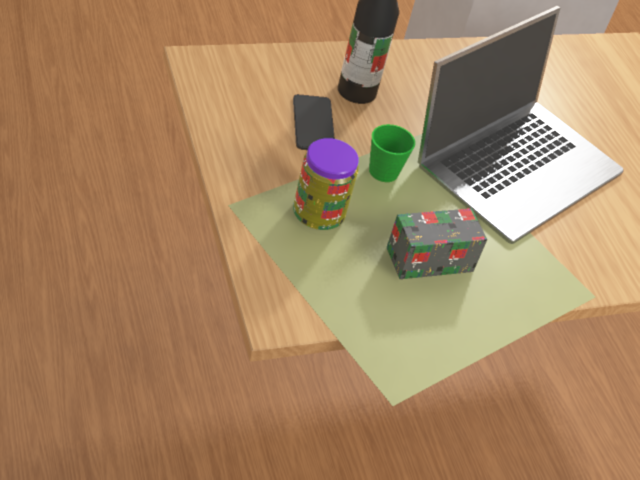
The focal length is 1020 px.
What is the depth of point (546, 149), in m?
1.881
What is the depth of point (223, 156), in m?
1.735
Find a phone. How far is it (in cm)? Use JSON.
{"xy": [312, 119], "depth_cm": 183.0}
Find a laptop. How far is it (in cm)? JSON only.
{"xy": [506, 134], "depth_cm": 189.0}
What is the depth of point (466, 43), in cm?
209.2
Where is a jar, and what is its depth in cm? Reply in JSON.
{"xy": [326, 184], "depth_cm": 157.5}
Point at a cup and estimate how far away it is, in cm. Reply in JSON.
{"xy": [389, 151], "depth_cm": 178.1}
